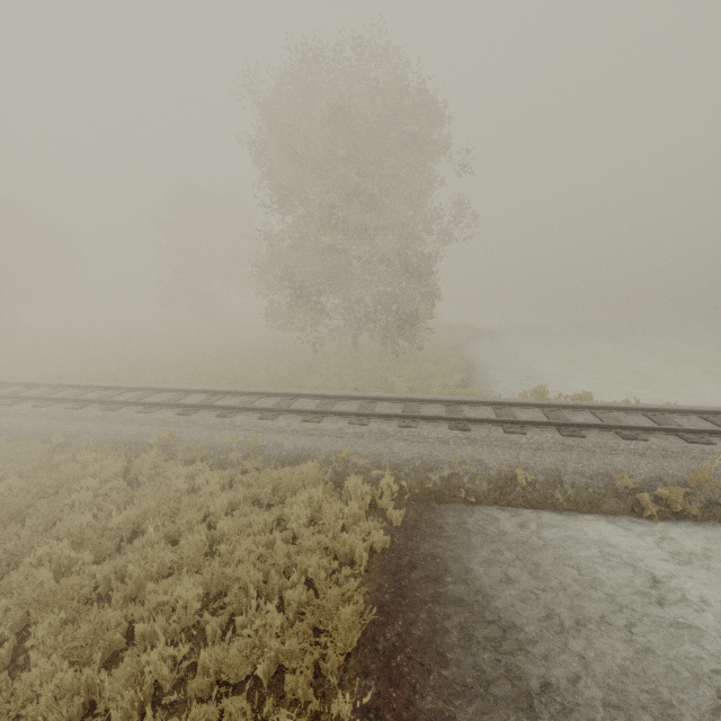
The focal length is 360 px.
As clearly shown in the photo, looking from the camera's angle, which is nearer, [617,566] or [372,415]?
[617,566]

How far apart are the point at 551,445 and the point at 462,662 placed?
5.82m

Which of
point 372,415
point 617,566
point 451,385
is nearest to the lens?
point 617,566

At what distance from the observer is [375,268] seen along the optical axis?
18.4m

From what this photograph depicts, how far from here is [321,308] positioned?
17.8m

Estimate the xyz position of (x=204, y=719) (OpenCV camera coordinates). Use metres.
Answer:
(-1.52, 3.49, 3.51)

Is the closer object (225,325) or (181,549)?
(181,549)

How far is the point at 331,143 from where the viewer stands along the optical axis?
16.7 m

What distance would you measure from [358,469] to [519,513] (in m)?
3.55

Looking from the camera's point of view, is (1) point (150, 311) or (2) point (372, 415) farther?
(1) point (150, 311)

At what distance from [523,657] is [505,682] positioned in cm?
45

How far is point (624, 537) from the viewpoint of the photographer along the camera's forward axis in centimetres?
680

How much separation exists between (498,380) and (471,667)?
1440 centimetres

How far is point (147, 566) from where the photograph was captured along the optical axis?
221 inches

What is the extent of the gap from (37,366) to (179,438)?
15.3 meters

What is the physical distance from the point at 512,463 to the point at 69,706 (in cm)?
806

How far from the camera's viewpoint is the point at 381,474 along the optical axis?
8.37 meters

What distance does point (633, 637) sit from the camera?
489cm

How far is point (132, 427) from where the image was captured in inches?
424

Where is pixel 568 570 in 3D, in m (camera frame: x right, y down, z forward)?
(3.46, 3.50, 6.00)

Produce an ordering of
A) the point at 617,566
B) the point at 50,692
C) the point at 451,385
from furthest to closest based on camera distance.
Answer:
the point at 451,385, the point at 617,566, the point at 50,692
